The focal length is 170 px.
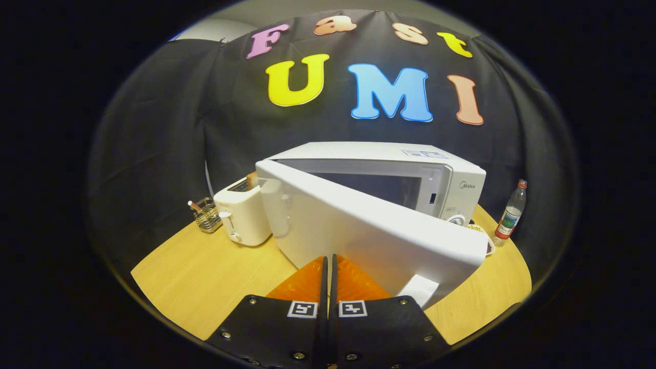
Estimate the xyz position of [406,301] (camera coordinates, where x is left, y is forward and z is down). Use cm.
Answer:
(-3.9, 6.3, 6.6)

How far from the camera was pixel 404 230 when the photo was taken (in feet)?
0.310

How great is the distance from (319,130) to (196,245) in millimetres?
667

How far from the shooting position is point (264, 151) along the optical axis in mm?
717

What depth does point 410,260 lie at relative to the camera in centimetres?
9.2

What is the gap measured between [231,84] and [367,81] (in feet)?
2.255

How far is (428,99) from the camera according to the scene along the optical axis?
0.494 m

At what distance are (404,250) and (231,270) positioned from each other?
38.8 cm

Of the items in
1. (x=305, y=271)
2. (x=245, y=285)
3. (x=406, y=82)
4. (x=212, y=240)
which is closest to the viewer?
(x=305, y=271)

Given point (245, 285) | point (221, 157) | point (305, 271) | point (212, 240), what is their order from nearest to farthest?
1. point (305, 271)
2. point (245, 285)
3. point (212, 240)
4. point (221, 157)

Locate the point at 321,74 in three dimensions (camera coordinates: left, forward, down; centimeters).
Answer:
(4.8, 54.1, -56.6)

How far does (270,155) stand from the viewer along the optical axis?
72.0 cm

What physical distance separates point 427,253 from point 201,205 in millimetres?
600

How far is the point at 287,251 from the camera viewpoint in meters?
0.303

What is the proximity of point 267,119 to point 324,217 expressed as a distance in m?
0.705

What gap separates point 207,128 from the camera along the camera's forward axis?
664mm

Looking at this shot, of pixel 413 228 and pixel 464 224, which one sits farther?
pixel 464 224

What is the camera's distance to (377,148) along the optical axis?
0.314 metres

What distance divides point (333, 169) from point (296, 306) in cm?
21.8

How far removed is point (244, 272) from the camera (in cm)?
29.9

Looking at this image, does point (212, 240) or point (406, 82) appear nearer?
point (212, 240)

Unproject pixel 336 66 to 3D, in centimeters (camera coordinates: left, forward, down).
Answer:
(-1.9, 51.4, -60.0)
